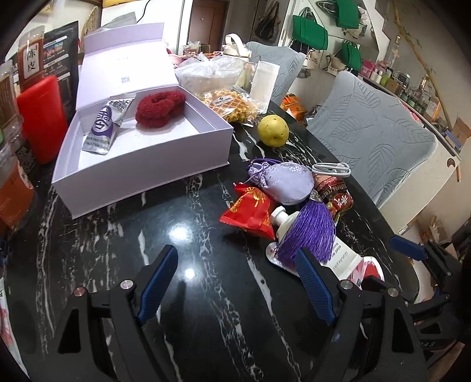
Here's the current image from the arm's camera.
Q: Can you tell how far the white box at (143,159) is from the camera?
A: That's 16.7 cm.
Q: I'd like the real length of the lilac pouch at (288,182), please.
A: 7.6 cm end to end.
